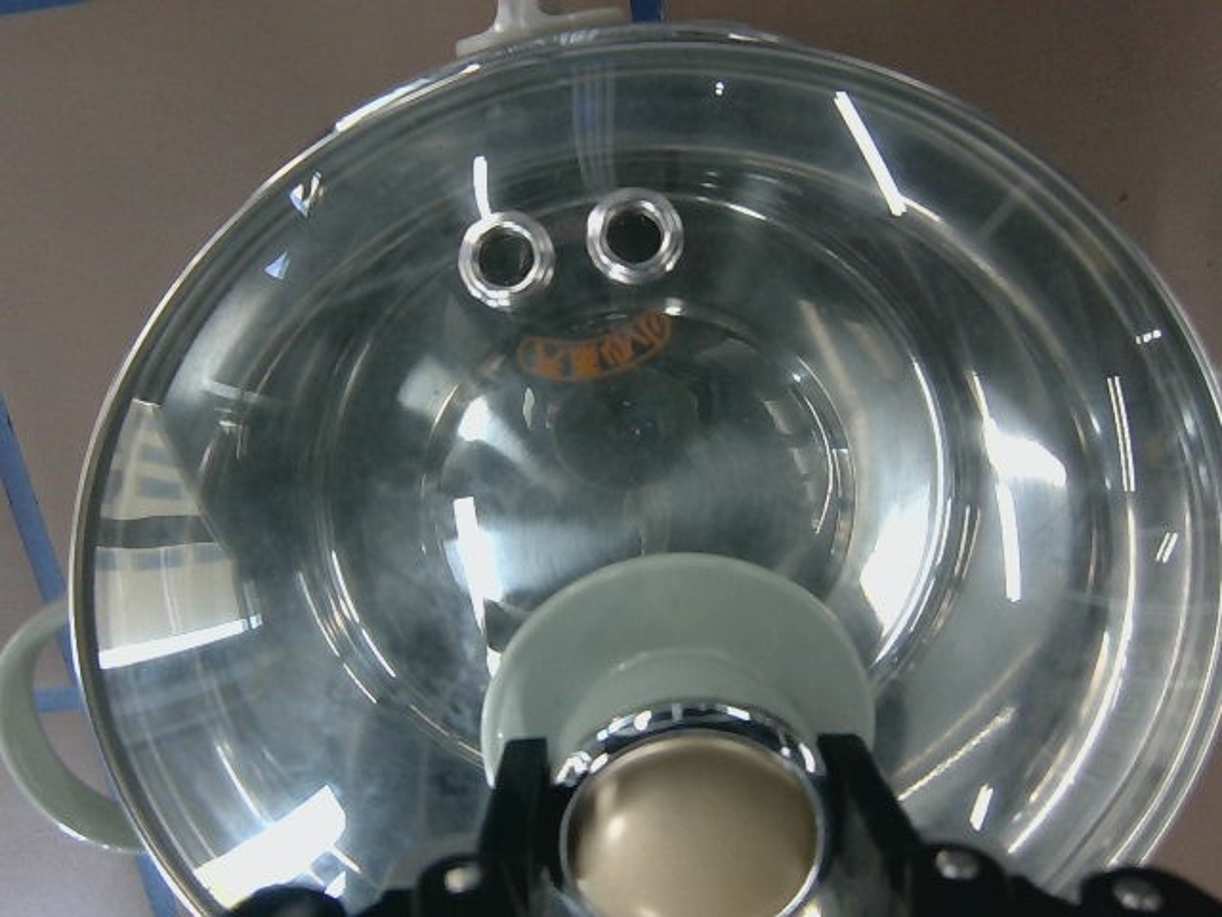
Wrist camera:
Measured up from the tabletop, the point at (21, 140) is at 0.0 cm.
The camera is 29.9 cm above the tabletop.
